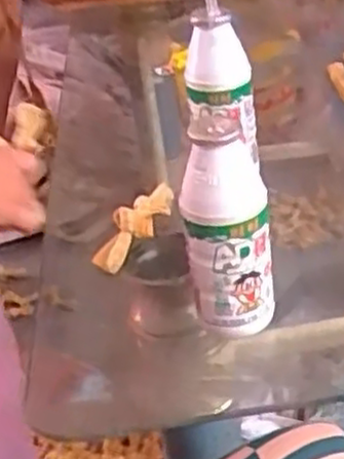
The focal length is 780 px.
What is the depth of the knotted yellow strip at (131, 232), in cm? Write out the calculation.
Opposite edges: (169, 187), (93, 265)
Physical span ≈ 8.5 cm
Span in the image = sqrt((169 - 93)^2 + (265 - 187)^2) = 109 px
Depth = focal length * physical span / span in the image = 780 * 8.5 / 109 = 60.8 cm
